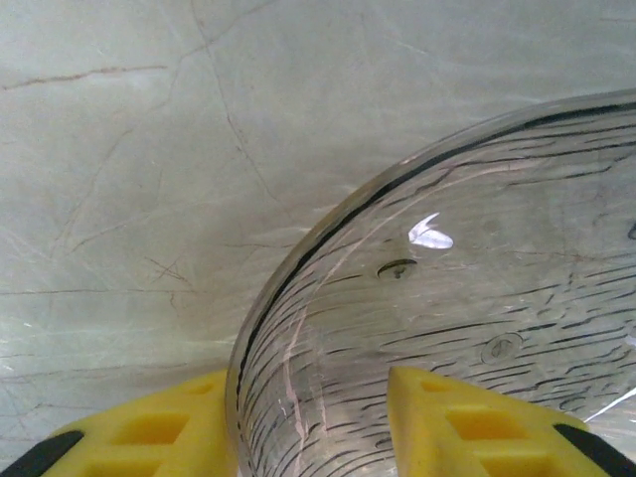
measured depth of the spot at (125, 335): 85 mm
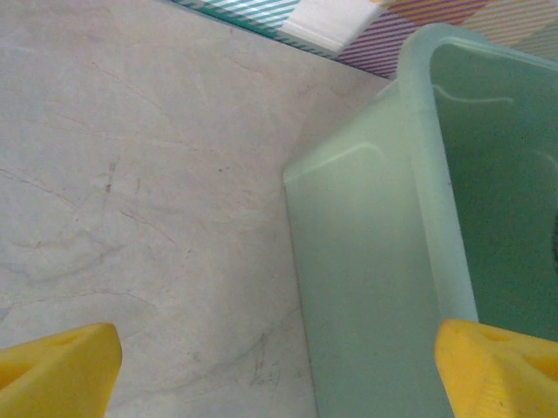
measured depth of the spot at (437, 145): 175 mm
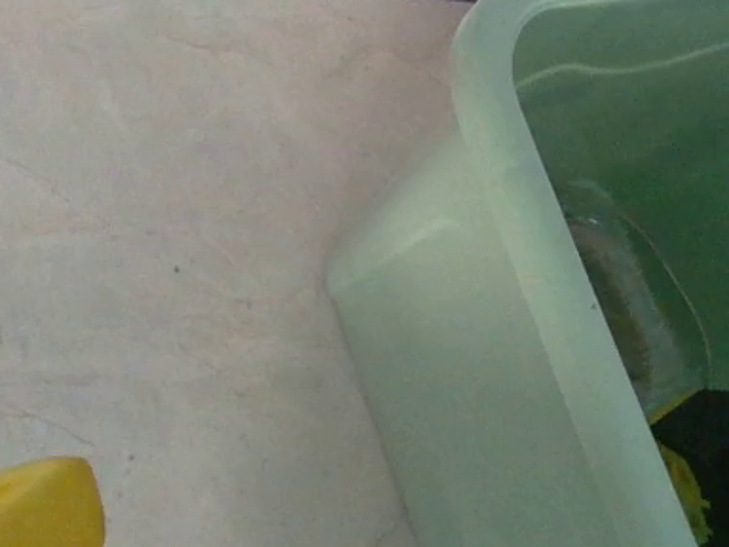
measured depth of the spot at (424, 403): 298 mm
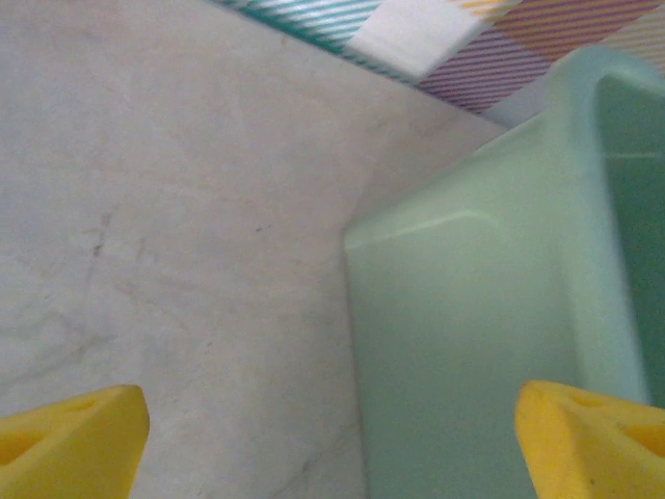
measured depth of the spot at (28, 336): 207 mm
